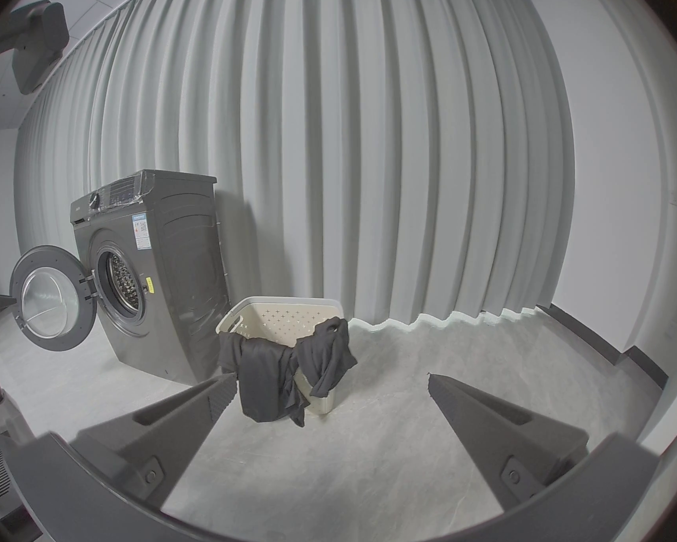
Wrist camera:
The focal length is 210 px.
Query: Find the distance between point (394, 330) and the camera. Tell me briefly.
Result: Roughly 114cm from the viewpoint.
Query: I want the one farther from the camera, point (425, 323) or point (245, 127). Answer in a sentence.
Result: That would be point (425, 323).
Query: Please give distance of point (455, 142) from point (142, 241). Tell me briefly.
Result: About 138cm.
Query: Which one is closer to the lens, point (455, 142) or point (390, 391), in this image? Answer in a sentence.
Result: Point (390, 391) is closer.
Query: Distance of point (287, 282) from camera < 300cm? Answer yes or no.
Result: Yes
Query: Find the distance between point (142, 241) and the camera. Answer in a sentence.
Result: It's about 46cm away.
